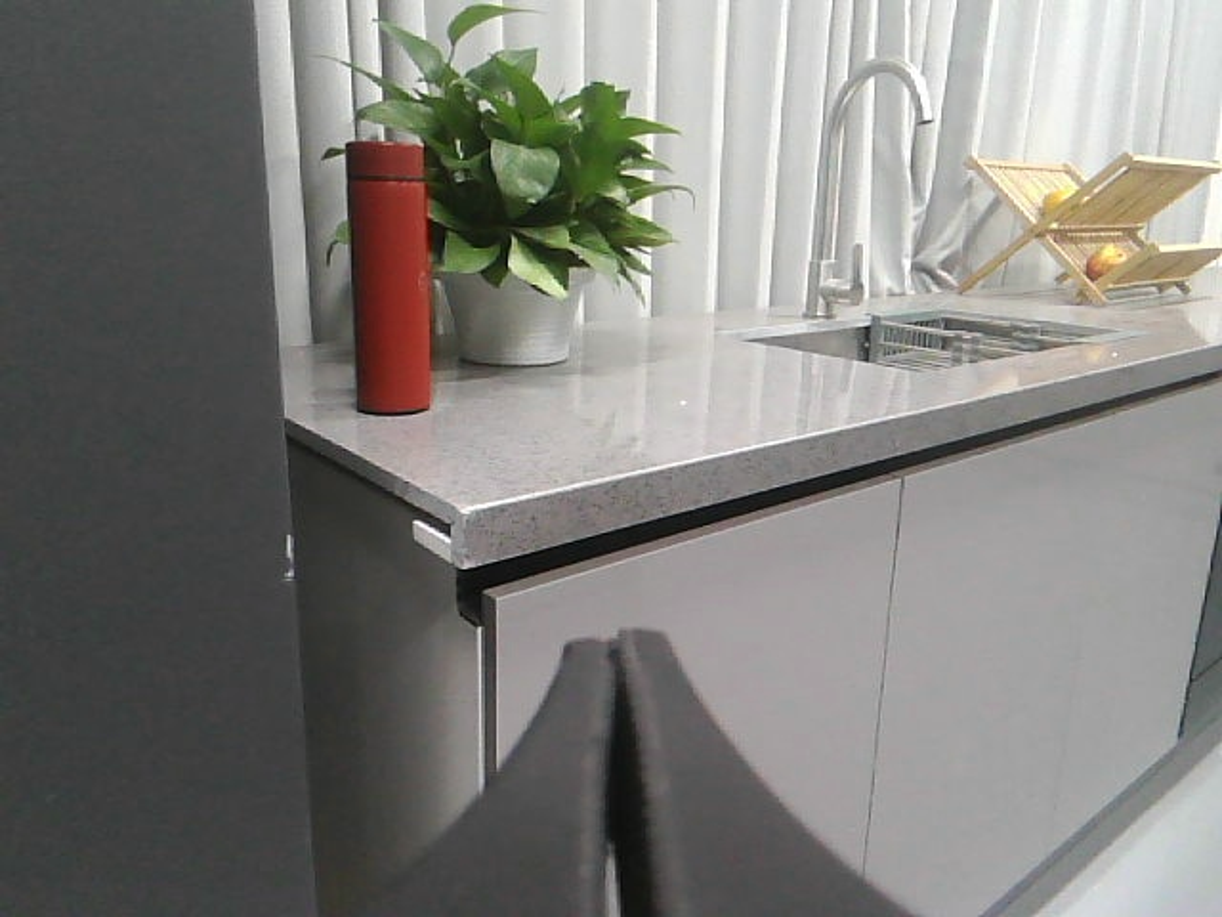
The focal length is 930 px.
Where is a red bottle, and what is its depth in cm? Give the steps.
Pixel: (392, 277)
Edges: (352, 279), (431, 275)
Size in pixels = sqrt((431 - 352)**2 + (279 - 275)**2) = 79 px
Actual size ~ 7.1 cm
Depth = focal length * actual size / size in pixels = 930 * 7.1 / 79 = 83.6 cm
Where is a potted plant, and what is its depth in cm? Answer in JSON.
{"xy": [512, 191], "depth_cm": 101.9}
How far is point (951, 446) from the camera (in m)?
1.055
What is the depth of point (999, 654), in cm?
119.2
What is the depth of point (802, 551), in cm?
89.1
